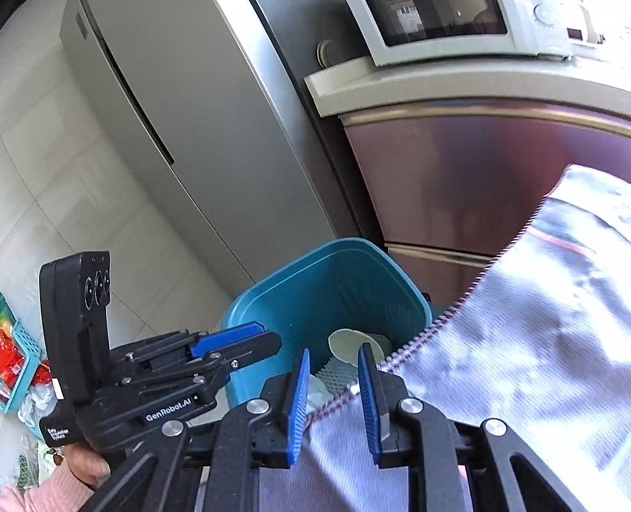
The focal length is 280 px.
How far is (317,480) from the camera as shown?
10.1 centimetres

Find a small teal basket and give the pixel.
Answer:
(7, 358)

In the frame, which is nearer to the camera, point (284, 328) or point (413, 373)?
point (413, 373)

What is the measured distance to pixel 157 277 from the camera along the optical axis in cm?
118.1

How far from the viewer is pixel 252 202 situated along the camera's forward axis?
26.47 inches

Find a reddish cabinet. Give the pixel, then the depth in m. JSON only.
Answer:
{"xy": [466, 176], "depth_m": 0.411}

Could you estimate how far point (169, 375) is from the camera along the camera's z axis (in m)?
0.122

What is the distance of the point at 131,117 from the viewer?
0.680 m

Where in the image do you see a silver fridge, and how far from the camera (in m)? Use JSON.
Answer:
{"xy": [192, 130], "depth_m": 0.581}

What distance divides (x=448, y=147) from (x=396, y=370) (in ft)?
1.298

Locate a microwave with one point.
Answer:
(443, 12)

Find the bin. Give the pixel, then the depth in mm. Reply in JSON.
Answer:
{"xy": [329, 289], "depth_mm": 357}

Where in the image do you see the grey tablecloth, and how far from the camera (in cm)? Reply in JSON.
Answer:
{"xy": [557, 335], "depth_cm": 9.8}

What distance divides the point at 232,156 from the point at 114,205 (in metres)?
0.800

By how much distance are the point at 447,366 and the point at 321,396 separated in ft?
0.773

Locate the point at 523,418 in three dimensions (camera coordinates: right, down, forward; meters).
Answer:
(0.093, 0.071, 0.083)

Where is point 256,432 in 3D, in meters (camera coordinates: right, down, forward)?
(-0.018, 0.051, 0.069)

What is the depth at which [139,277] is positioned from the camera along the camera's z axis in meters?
1.109

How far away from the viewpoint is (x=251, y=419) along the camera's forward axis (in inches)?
2.74

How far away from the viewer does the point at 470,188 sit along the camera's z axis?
421 mm

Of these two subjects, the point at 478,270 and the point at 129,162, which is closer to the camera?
the point at 478,270

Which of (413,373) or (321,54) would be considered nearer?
(413,373)

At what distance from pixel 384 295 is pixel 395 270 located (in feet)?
0.179
